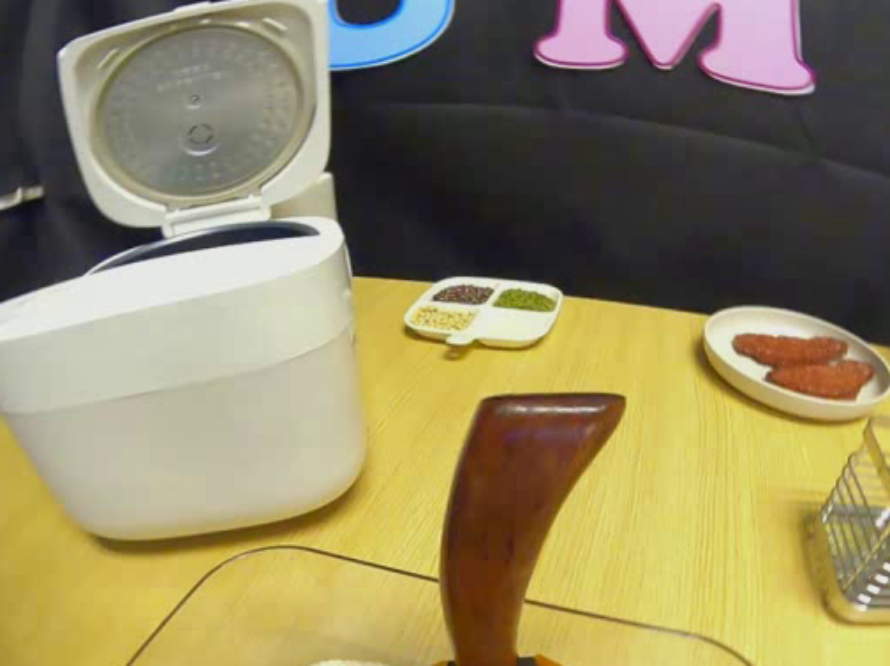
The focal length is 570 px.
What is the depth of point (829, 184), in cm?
57.6
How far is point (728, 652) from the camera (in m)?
0.249
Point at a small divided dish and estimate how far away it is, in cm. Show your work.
Location: (467, 319)
Endpoints: (407, 311), (559, 311)
Size in pixels = 559 − 407 = 152 px
Actual size ≈ 16.3 cm
Depth = focal length × actual size / size in pixels = 570 × 16.3 / 152 = 61.1 cm
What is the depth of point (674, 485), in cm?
36.9
